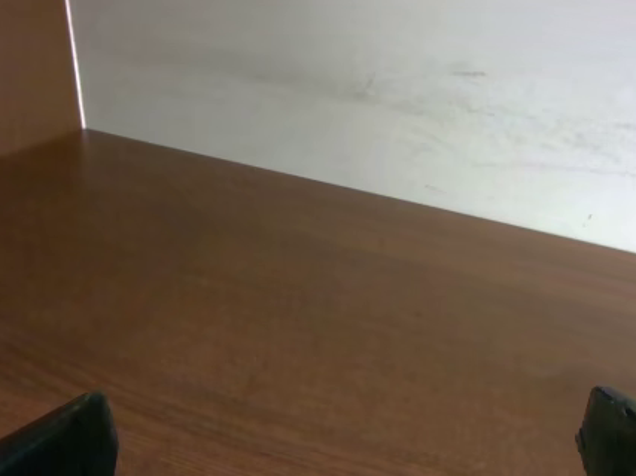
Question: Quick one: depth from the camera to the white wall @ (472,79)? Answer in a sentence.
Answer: I'd estimate 54.6 centimeters.

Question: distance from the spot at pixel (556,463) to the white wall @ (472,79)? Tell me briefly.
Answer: Best guess: 41.4 centimeters.

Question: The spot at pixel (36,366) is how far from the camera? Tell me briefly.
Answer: Looks like 32.8 centimeters.

